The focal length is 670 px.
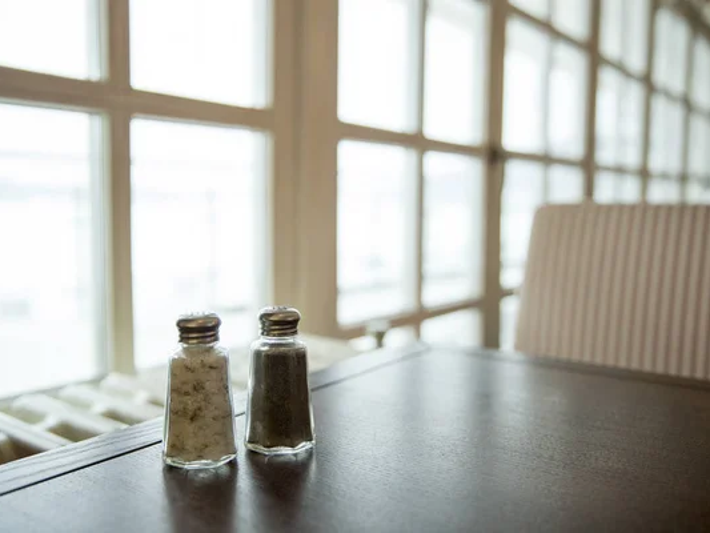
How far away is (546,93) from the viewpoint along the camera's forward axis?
7.80 ft

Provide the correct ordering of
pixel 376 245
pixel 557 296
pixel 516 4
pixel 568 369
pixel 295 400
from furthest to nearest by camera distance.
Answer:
pixel 516 4, pixel 376 245, pixel 557 296, pixel 568 369, pixel 295 400

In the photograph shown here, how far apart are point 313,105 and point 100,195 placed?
0.50 m

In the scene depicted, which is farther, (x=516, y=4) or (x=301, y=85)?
(x=516, y=4)

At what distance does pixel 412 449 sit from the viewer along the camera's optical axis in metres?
0.56

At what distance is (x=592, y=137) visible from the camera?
111 inches

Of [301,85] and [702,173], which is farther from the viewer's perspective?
[702,173]

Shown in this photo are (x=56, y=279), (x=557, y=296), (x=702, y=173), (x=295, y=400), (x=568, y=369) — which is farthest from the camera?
(x=702, y=173)

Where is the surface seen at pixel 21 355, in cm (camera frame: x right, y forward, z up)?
(-63, 126, -17)

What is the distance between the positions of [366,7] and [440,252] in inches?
27.9

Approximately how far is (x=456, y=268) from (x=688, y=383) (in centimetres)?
128

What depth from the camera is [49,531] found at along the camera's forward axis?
416mm

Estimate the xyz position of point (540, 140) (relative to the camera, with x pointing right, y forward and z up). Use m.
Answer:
(0.66, 2.38, 0.45)

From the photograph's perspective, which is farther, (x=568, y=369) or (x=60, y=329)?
(x=60, y=329)

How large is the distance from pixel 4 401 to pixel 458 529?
76 cm

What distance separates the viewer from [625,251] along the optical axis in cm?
123

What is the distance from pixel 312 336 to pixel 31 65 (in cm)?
66

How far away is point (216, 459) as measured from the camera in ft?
1.69

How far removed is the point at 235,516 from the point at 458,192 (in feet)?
5.61

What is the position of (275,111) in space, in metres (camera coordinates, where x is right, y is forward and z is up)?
(-0.15, 1.30, 0.30)

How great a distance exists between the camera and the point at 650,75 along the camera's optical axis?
3.46 metres

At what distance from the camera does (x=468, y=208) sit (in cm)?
207

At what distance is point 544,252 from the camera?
1.33 metres
